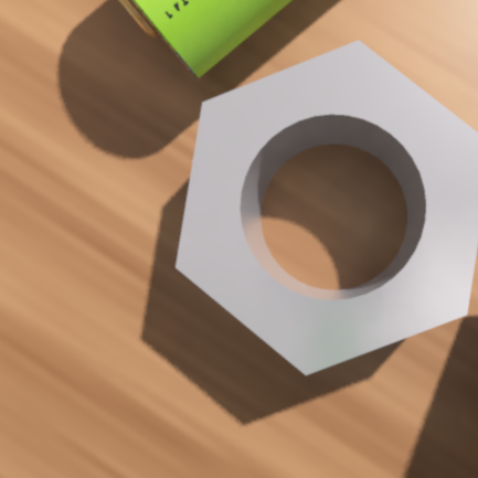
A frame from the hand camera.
How far apart sideways are the gripper tips and the surface at [477, 36], and in what direction? Tell me briefly.
Answer:
Close to 4 centimeters right.
Looking at the image, is the surface at [129, 332] situated on the gripper's left or right? Tell me briefly.
Answer:
Looks like left.
The nut at [368, 121] — how far ahead of the fingertips along the approach axis? Answer in a sentence.
Answer:
The nut at [368, 121] is 1 centimeter ahead.
What is the projected distance from the fingertips to the surface at [477, 36] along the approach direction? Answer in a sentence.
Answer:
I'd say 4 centimeters.
